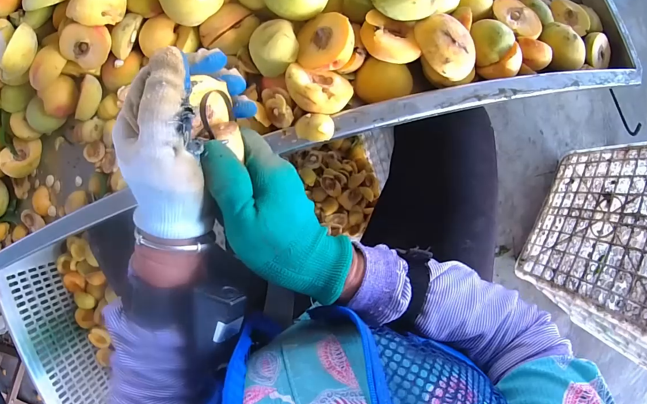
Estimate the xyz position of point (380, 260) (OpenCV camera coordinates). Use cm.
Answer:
(4.2, 4.2, 25.3)

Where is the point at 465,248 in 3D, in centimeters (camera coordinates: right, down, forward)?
(16.3, 4.7, 37.9)

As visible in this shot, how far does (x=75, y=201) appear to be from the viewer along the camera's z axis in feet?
1.17

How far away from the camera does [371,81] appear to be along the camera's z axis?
1.110 ft

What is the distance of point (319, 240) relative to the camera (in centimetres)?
23.8

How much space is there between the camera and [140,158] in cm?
18.1

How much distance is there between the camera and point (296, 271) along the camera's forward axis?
22.9 centimetres

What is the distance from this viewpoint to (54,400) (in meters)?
0.50

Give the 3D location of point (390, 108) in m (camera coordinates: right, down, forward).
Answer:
(0.063, -0.087, 0.315)

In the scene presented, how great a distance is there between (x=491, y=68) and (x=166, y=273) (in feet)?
1.19

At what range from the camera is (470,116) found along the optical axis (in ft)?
1.36

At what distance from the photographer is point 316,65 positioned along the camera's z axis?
0.31 m

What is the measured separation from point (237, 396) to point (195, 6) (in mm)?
323

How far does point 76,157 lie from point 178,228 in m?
0.27

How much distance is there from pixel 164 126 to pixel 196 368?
0.18 meters

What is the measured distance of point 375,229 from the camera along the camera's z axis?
16.83 inches
